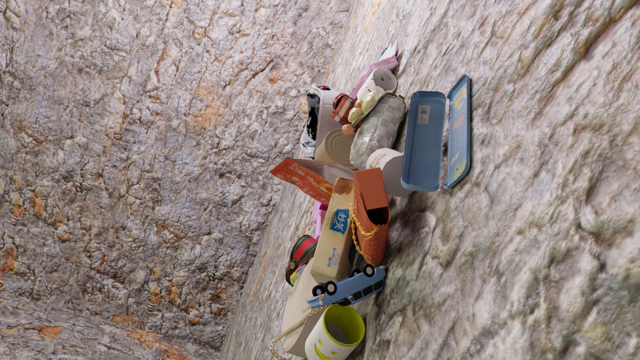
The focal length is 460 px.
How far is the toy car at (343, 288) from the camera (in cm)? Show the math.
Edges: (308, 305), (385, 273)
Real span: about 14.5 cm
Span in pixels = sqrt((385 - 308)^2 + (305 - 273)^2) = 83 px
Distance = focal length * real span / span in pixels = 460 * 14.5 / 83 = 80.4 cm
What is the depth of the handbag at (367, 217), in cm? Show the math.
Edges: (368, 168), (375, 266)
Real span: about 17.2 cm
Span in pixels = sqrt((375 - 368)^2 + (266 - 168)^2) = 98 px
Distance = focal length * real span / span in pixels = 460 * 17.2 / 98 = 80.7 cm
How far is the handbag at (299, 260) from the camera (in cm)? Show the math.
Edges: (312, 237), (286, 281)
Real span: about 13.7 cm
Span in pixels = sqrt((312 - 286)^2 + (281 - 237)^2) = 51 px
Distance = focal length * real span / span in pixels = 460 * 13.7 / 51 = 123.6 cm
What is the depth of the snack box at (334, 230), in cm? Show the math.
Edges: (353, 180), (324, 283)
Real span: about 22.2 cm
Span in pixels = sqrt((353 - 324)^2 + (283 - 180)^2) = 107 px
Distance = focal length * real span / span in pixels = 460 * 22.2 / 107 = 95.4 cm
